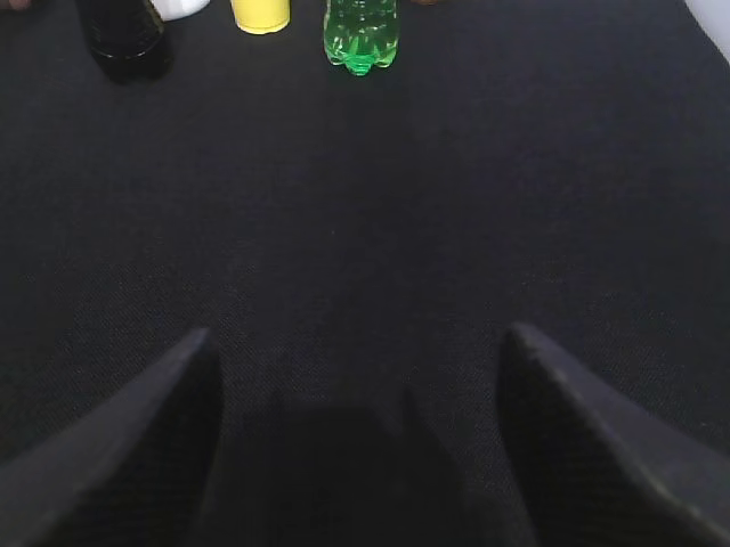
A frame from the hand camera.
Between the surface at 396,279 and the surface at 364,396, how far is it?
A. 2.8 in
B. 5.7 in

A. 2.8 in

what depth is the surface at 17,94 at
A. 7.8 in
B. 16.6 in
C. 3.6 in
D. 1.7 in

B. 16.6 in

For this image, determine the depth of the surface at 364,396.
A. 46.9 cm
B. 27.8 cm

B. 27.8 cm

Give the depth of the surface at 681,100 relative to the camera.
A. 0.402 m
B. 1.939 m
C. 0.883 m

A. 0.402 m

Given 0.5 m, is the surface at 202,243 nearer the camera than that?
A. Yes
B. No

A. Yes

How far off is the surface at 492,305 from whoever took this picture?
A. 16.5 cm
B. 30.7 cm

B. 30.7 cm

